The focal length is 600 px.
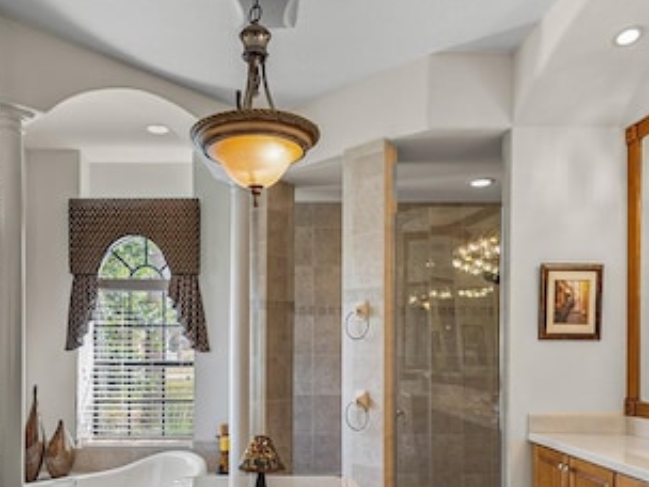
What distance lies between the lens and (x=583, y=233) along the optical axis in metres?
3.72

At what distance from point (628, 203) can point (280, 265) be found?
2.22m

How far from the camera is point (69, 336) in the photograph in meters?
4.86

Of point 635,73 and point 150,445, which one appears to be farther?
point 150,445

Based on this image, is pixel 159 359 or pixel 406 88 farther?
pixel 159 359

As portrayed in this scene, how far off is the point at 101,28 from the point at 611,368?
340 cm

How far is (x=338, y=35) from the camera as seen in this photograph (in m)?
3.46

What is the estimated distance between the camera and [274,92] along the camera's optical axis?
13.5 feet

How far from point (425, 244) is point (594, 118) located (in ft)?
5.09

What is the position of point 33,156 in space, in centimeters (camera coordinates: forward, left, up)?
(507, 250, 72)

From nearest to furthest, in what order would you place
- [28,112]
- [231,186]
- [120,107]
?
[28,112], [120,107], [231,186]

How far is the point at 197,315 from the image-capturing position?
5.02 meters

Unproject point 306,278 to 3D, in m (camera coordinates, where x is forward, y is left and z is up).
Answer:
(5.49, 0.19, -0.35)

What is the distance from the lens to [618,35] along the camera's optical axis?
3.19m

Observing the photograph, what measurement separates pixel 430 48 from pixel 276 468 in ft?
9.05

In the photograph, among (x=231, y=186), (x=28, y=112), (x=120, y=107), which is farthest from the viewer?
(x=231, y=186)

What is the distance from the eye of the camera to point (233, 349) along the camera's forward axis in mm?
4094

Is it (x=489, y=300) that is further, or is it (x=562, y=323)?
(x=489, y=300)

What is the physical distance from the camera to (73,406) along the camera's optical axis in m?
4.80

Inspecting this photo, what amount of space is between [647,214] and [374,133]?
5.28 feet

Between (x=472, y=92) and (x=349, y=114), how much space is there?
77 cm

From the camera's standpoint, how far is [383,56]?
3.74 m

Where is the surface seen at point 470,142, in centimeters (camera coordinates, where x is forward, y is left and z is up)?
(401, -88, 59)
